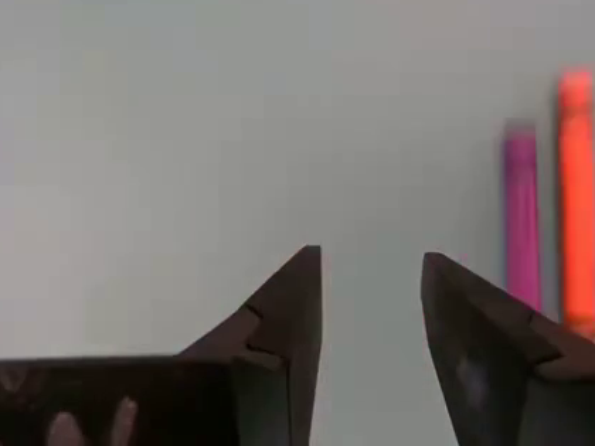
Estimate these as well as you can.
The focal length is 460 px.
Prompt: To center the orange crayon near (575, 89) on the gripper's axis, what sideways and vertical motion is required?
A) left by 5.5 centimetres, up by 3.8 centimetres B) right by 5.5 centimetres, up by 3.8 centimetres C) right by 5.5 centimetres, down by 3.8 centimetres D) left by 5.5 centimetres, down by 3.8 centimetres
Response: B

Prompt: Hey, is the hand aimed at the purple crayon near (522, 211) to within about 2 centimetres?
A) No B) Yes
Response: A

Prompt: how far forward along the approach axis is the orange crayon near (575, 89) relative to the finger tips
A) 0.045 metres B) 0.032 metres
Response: B

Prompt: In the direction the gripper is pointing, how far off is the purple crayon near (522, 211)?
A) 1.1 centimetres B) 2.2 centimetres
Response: B

